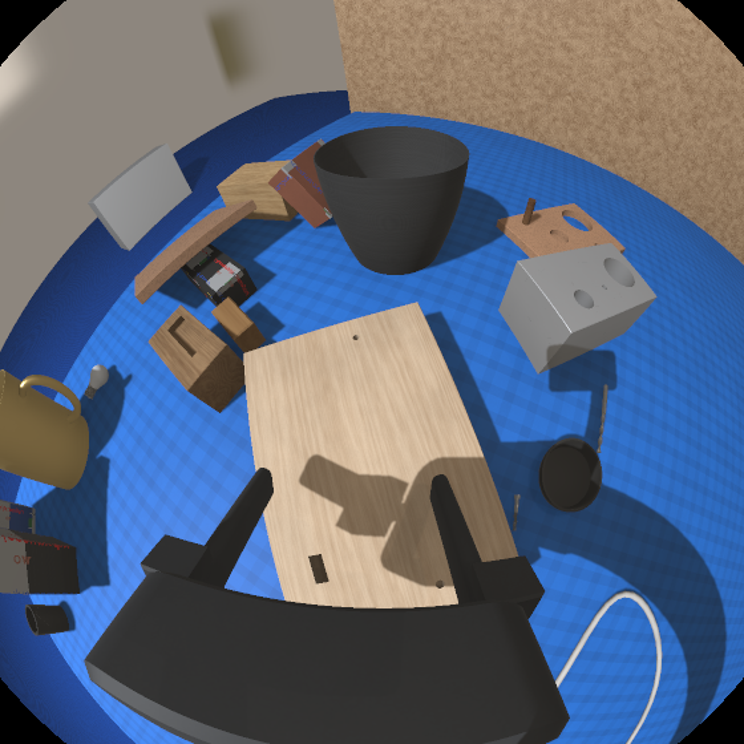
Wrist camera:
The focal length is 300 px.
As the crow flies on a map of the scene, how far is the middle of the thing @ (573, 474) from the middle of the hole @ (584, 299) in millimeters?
116

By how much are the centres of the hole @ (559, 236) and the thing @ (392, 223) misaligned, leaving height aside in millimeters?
196

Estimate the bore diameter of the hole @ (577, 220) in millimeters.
47

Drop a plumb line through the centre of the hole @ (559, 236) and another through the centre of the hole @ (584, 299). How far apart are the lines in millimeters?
154

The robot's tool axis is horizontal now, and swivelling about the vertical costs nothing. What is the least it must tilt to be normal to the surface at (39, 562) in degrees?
0

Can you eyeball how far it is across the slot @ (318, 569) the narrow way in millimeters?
8

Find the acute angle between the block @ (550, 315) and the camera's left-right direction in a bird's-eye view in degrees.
18

